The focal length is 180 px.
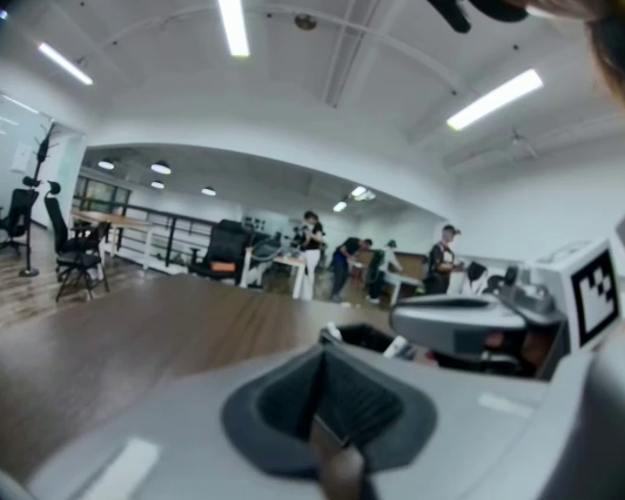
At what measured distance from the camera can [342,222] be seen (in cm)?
478.7

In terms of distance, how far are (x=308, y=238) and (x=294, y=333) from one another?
2.231m

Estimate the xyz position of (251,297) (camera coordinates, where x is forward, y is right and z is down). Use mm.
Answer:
(586, -211, 164)

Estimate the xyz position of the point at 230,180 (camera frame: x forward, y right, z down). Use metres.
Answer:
(4.517, -2.254, -1.934)

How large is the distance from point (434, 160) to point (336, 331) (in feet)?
12.391

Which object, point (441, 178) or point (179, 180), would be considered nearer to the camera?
point (441, 178)

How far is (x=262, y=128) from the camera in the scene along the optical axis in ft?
7.665

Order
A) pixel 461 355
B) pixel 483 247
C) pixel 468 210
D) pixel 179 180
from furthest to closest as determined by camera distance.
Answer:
pixel 179 180 → pixel 468 210 → pixel 483 247 → pixel 461 355

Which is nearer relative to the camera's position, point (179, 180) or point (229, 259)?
point (229, 259)

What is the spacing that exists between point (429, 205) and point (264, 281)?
3.453 meters

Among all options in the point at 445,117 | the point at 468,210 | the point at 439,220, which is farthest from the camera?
the point at 439,220

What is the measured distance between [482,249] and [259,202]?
4.979 meters

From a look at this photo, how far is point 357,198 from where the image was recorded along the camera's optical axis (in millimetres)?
4643

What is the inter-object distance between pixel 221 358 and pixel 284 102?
330.1 cm

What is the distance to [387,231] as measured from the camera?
4.746 metres

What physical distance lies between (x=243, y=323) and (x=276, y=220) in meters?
4.462

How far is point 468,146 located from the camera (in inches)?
82.20

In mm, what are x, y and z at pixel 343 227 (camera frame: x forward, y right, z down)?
(4793, 853, -636)

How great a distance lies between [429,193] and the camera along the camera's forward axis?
268.9 cm

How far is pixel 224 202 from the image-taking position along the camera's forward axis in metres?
4.533

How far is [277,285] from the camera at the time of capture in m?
3.419

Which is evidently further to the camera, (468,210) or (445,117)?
(468,210)

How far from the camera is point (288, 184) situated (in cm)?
465.4
